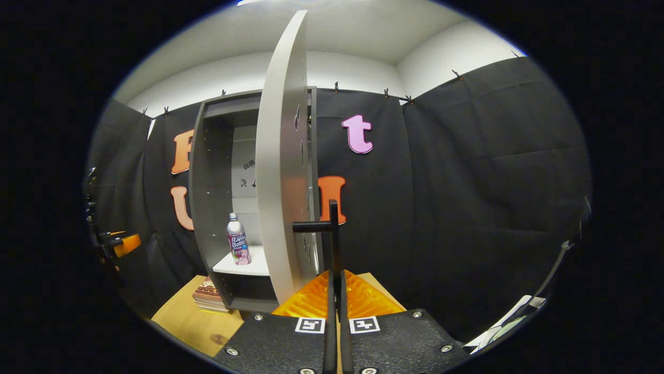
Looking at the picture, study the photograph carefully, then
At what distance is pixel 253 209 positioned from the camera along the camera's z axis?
0.674 meters

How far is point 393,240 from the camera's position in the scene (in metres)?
1.029

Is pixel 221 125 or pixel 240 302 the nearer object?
pixel 240 302

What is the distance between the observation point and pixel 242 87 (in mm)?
967

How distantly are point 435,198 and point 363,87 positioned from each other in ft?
4.757

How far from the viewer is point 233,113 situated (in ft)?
1.460

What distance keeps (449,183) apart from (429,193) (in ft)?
0.645

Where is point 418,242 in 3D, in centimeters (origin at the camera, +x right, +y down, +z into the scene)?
(60.9, 44.2, 102.7)

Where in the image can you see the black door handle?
(333, 237)

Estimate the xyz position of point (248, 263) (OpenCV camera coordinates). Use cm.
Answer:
(-27.1, 27.6, 45.0)

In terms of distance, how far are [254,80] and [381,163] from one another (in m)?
1.421

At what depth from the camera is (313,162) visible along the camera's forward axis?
1.486 ft

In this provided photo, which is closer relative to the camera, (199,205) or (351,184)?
(199,205)

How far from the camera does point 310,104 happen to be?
0.456 meters

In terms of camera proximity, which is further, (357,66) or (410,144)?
(357,66)

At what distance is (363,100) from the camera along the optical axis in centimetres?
106.7

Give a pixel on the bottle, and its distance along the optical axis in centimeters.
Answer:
(238, 240), 44.9 centimeters

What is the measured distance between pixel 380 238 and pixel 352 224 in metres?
0.223

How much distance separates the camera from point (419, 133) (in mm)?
1039
